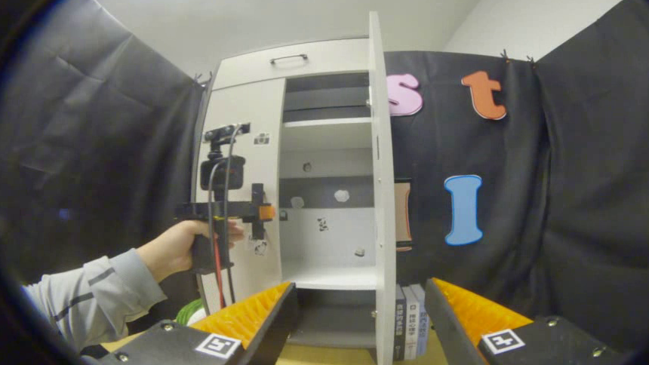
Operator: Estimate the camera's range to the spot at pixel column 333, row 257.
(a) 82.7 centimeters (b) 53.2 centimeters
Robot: (a)
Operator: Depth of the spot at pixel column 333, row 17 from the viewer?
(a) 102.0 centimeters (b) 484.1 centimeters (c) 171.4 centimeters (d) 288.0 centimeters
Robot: (c)
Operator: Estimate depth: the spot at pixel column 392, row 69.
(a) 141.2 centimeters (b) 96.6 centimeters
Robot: (b)
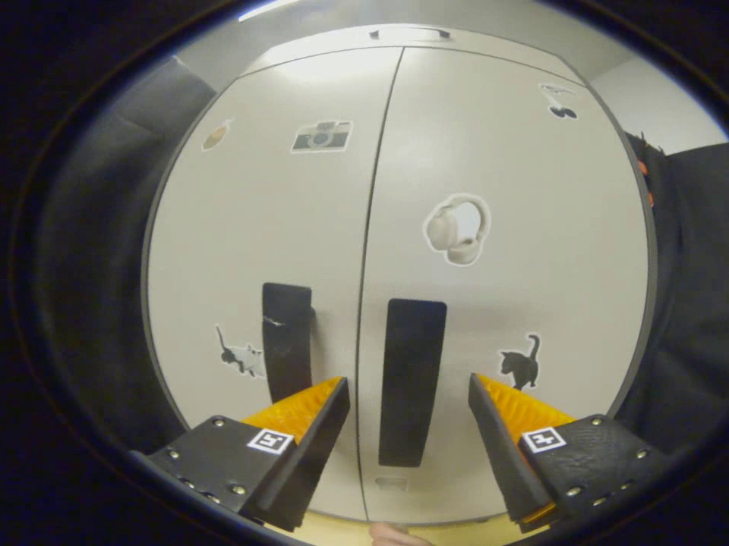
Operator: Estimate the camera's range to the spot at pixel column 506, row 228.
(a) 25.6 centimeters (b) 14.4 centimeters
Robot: (b)
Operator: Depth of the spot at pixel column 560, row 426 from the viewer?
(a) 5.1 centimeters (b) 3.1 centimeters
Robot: (a)
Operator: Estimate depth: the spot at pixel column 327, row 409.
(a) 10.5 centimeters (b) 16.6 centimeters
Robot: (a)
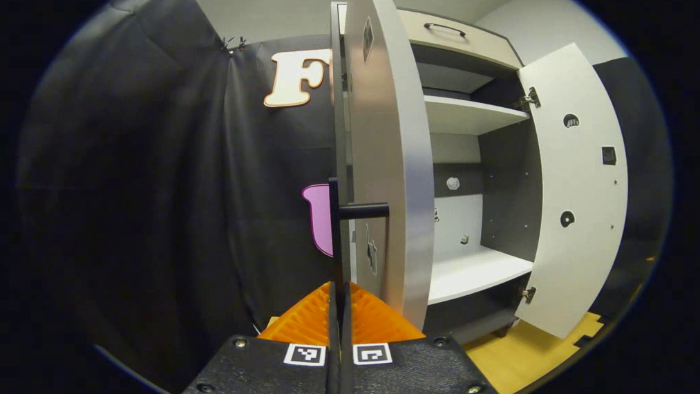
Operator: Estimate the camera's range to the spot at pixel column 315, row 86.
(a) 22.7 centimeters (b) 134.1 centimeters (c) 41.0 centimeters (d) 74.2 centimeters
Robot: (d)
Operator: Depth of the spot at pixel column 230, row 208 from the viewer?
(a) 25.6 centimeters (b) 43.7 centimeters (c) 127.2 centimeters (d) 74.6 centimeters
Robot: (d)
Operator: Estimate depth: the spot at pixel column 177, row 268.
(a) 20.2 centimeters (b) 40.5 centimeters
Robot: (b)
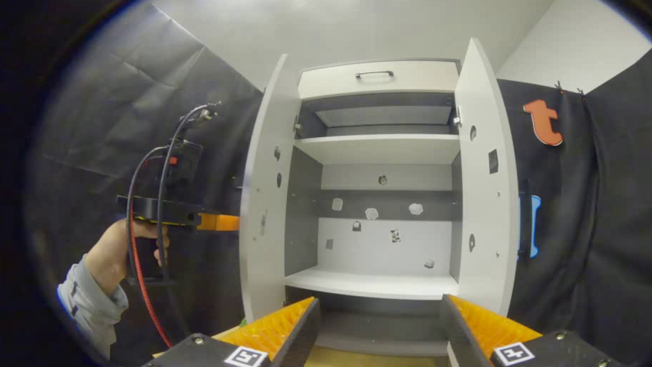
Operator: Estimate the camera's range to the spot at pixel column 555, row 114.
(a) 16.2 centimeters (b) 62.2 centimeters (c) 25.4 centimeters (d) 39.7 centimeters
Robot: (b)
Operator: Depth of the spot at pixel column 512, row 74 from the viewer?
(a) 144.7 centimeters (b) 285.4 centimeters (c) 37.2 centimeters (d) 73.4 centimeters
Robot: (a)
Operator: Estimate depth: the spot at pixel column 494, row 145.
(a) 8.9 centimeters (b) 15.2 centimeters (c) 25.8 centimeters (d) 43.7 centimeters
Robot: (c)
